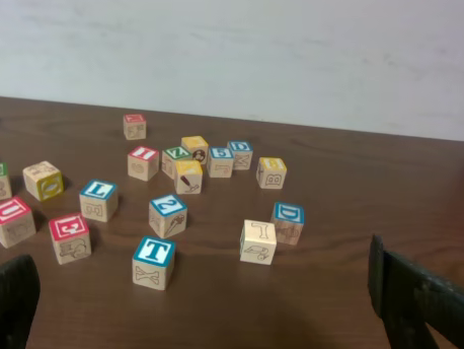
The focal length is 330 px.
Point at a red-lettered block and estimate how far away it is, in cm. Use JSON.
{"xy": [70, 231], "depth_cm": 29.2}
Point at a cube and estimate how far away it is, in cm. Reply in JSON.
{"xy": [154, 256], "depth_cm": 27.9}
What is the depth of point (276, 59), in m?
0.57
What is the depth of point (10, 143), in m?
0.47
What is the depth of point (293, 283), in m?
0.31
